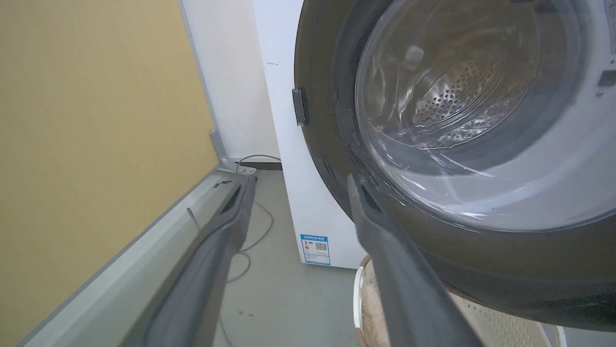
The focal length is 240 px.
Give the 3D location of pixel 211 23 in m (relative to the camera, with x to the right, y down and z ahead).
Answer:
(-0.363, -0.556, 0.891)

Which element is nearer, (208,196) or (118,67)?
(118,67)

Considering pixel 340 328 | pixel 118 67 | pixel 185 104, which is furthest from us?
pixel 185 104

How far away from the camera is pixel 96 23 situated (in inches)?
24.50

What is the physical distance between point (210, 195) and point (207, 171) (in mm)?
109

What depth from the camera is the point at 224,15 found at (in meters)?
0.865

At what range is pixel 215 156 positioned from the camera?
111.3 centimetres

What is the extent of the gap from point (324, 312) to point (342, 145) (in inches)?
16.36

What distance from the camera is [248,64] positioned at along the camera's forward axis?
939mm

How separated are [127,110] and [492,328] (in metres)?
1.100

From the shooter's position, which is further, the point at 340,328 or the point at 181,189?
the point at 181,189

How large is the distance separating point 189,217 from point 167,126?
14.59 inches

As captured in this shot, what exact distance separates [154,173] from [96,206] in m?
0.201

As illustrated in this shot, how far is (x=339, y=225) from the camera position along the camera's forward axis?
1.776 ft

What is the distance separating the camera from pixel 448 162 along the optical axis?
16.83 inches

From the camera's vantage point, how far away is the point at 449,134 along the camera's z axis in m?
0.418

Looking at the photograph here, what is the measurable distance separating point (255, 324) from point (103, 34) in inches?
35.05

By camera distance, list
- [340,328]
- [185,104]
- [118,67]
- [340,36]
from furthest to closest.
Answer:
[185,104] > [118,67] > [340,328] > [340,36]

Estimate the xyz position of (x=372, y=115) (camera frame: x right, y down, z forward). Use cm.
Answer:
(11.8, -9.2, 41.6)

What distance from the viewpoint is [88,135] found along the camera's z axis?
62.8 cm

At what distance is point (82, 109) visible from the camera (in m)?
0.608

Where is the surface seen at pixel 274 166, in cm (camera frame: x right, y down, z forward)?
(-15.9, -0.4, 116.7)

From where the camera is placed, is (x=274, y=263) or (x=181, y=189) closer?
(x=274, y=263)
